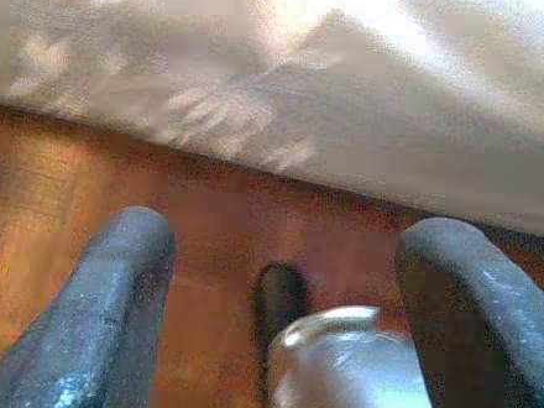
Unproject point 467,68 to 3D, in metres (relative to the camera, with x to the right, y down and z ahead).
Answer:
(0.103, -0.071, 0.265)

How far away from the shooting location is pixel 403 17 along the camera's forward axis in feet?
0.846

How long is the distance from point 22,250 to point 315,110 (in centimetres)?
52.8

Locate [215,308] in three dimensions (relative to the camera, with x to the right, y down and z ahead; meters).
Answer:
(-0.078, 0.143, 0.667)

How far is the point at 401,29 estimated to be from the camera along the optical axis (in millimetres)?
260

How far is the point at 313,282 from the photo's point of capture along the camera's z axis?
0.669 meters

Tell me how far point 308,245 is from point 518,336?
0.605 m

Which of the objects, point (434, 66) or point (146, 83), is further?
point (146, 83)

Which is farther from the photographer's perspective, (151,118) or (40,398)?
(151,118)

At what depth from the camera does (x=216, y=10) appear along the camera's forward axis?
0.874 feet

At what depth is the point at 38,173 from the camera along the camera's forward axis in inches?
25.91

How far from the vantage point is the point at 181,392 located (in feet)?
2.186

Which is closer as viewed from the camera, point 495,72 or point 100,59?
point 495,72

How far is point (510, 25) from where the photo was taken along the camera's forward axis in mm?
254

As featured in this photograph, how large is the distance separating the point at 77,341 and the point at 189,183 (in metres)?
0.610

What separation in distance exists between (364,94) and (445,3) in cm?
6.2

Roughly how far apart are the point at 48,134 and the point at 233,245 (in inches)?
11.50

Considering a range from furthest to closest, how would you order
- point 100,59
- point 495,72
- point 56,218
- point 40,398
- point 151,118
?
point 56,218
point 151,118
point 100,59
point 495,72
point 40,398

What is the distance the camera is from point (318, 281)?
0.668 m

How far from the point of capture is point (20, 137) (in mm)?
656

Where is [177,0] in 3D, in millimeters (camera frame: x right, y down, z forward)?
(-52, -110, 266)

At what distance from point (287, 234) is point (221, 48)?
41.2cm

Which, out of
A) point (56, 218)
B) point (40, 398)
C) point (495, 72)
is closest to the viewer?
point (40, 398)
